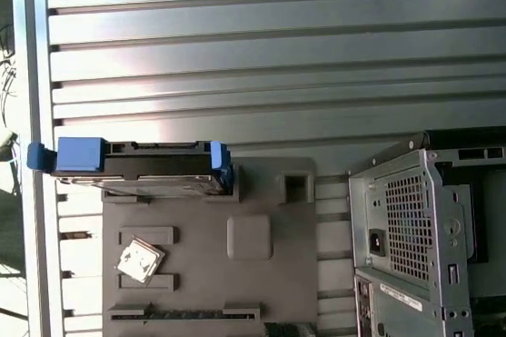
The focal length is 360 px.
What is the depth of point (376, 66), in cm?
38.3
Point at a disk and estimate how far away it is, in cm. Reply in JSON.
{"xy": [133, 167], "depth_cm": 21.9}
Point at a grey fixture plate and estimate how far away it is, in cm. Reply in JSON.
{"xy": [265, 199], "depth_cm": 37.0}
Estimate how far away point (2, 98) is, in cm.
118.9
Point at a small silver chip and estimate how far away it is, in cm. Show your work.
Position in the image: (139, 261)
Edge pixels: (122, 251), (155, 270)
Apparent size = √((155 − 122)² + (270 − 251)²) = 38 px
True size ≈ 3.7 cm
Distance from the camera = focal length × true size / apparent size = 360 × 3.7 / 38 = 35.1 cm
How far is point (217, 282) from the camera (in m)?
0.36
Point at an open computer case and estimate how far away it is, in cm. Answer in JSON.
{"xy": [420, 253], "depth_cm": 25.4}
